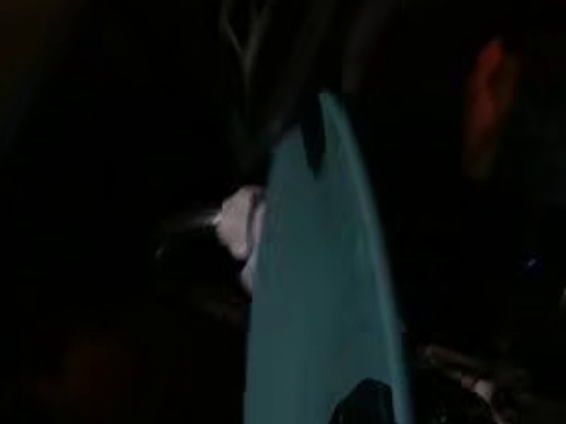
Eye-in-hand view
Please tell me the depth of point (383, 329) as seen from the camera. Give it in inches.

Roughly 3.9 inches.

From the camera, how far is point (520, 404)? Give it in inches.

Roughly 19.0 inches.

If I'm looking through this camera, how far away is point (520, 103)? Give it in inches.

Roughly 22.8 inches.

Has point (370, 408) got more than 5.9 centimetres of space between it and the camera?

Yes.

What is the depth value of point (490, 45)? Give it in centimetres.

Roughly 62.1 centimetres.

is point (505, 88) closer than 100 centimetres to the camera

Yes.

